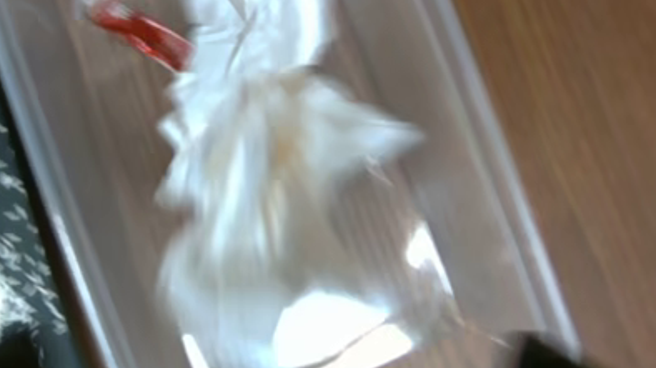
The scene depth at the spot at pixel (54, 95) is 299 millimetres.
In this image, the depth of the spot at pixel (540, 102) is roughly 350 millimetres.
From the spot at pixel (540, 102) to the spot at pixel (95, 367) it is 310 millimetres.
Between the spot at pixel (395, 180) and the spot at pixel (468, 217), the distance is 49 millimetres.
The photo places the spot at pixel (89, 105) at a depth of 304 millimetres.
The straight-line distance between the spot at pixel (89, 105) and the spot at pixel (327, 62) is 144 millimetres.
